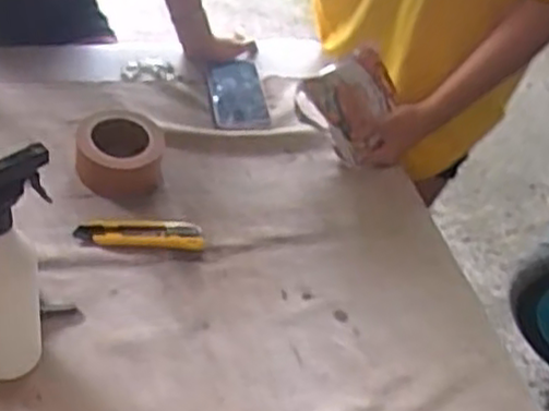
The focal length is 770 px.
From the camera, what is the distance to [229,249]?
2.915ft

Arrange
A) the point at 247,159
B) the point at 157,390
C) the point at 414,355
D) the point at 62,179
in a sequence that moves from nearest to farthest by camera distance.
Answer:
the point at 157,390 → the point at 414,355 → the point at 62,179 → the point at 247,159

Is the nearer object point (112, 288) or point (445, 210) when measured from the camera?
point (112, 288)

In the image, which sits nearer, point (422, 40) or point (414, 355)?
point (414, 355)

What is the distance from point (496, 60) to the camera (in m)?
0.987

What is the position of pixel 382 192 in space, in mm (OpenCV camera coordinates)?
(131, -16, 999)

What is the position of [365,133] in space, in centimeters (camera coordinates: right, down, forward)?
(10.9, -8.9, 99.3)

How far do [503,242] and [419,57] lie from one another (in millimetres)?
1243

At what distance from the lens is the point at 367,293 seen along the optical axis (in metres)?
0.870

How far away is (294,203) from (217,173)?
0.102m

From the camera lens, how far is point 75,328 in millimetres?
760

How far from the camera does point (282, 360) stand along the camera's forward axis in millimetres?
780

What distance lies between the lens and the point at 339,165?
1.016 metres

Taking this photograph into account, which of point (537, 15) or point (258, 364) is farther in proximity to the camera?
point (537, 15)

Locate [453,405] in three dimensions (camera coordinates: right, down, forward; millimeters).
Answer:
(169, 193, 775)

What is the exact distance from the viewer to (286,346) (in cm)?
79.5

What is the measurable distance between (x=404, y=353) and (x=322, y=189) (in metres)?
0.254

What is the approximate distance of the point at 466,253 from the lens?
6.956ft

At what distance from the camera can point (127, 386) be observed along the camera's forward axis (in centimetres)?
72.8

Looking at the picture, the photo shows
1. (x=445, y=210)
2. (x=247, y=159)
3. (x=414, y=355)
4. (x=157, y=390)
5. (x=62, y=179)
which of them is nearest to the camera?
(x=157, y=390)

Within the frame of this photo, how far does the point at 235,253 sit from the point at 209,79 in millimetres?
343

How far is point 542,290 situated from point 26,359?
47.80 inches

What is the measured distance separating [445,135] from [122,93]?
0.461 m
